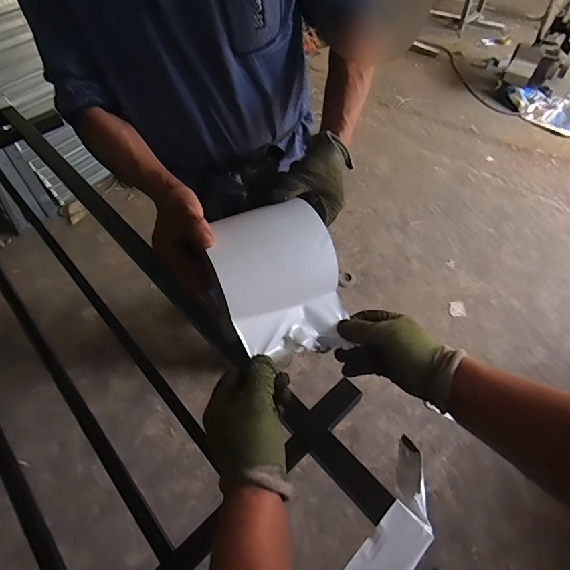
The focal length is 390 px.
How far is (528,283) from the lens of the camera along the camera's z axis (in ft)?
5.60

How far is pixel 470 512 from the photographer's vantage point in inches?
48.76

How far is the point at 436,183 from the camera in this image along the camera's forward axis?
2079 mm

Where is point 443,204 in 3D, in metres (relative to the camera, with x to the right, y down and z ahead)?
(0.819, -0.415, 1.993)

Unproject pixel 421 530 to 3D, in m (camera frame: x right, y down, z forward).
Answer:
(0.176, 0.317, 0.499)

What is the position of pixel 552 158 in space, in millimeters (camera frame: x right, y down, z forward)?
(1517, -720, 2196)

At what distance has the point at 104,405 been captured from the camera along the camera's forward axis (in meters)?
1.39

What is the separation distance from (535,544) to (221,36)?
154.8 cm

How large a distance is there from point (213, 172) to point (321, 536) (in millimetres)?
1123

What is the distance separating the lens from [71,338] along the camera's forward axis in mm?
1545

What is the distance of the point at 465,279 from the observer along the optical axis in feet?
5.66

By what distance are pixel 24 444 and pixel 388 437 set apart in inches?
48.19

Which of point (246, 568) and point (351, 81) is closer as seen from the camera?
point (246, 568)

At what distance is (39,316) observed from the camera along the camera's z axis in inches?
62.92

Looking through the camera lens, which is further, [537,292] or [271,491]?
[537,292]

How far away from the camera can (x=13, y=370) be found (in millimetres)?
1385

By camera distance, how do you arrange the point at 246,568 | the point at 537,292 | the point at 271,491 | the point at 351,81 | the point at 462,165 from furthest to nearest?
1. the point at 462,165
2. the point at 537,292
3. the point at 351,81
4. the point at 271,491
5. the point at 246,568

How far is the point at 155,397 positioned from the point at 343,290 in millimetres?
883

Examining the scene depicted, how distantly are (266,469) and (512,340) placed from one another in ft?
4.98

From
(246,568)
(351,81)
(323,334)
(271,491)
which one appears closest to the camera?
(246,568)

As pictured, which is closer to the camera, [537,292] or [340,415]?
[340,415]

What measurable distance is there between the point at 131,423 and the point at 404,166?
72.36 inches

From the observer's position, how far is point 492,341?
1557 mm
